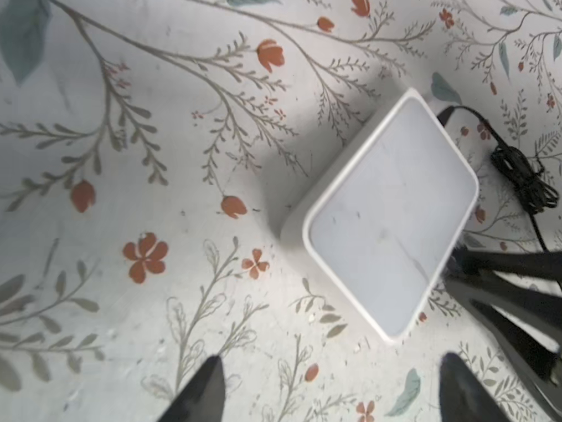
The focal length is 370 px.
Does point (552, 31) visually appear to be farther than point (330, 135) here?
Yes

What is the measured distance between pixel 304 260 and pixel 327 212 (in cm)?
2.2

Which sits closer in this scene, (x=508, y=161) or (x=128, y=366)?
(x=128, y=366)

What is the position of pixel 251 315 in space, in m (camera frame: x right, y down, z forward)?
(-0.012, 0.042, 0.175)

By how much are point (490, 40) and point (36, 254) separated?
1.025ft

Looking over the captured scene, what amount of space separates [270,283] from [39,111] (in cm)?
11.1

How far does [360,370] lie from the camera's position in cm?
19.6

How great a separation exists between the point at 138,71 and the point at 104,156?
0.118 feet

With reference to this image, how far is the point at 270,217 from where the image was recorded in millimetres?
181

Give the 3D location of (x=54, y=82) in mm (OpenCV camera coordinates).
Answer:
(-84, -46, 148)

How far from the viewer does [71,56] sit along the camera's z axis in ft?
0.494

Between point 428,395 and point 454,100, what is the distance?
176 mm

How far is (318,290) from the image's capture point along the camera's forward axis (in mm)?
189

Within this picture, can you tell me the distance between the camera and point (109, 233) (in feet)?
0.505

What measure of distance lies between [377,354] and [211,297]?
0.309 feet

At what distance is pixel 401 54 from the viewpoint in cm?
22.4

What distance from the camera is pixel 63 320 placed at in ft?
0.483

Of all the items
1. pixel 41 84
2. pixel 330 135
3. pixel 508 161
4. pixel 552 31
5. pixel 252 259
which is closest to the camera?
pixel 41 84

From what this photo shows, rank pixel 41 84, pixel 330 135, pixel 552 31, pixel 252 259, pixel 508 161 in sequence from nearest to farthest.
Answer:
1. pixel 41 84
2. pixel 252 259
3. pixel 330 135
4. pixel 508 161
5. pixel 552 31

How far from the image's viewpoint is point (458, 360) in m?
0.088

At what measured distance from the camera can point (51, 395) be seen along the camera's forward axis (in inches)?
5.72

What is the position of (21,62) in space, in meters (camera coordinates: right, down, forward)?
(-0.093, -0.051, 0.144)

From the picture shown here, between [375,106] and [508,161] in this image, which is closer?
[375,106]
